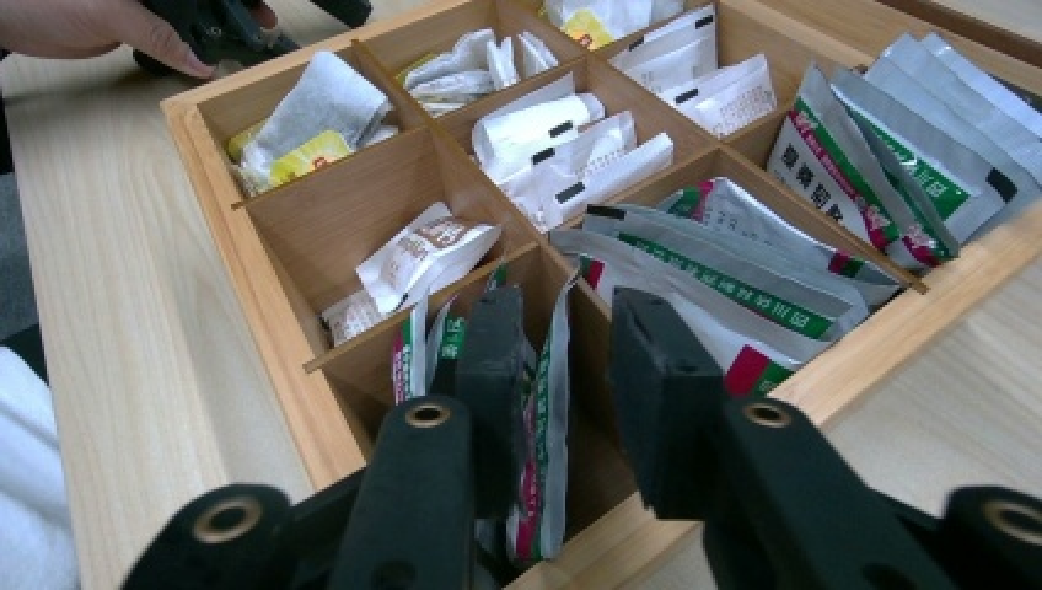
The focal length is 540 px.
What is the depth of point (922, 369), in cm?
20.0
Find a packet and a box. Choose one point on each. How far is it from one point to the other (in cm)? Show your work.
Packet: at (438, 247), depth ≈ 17.3 cm
Box: at (293, 237), depth ≈ 18.7 cm
Gap across the image ≈ 5.3 cm
Depth gap = 18.7 - 17.3 = 1.4 cm
Distance = √(gap across the image² + depth gap²) = √(5.3² + 1.4²) = 5.5 cm
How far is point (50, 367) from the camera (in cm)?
22.6
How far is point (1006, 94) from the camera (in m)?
0.15
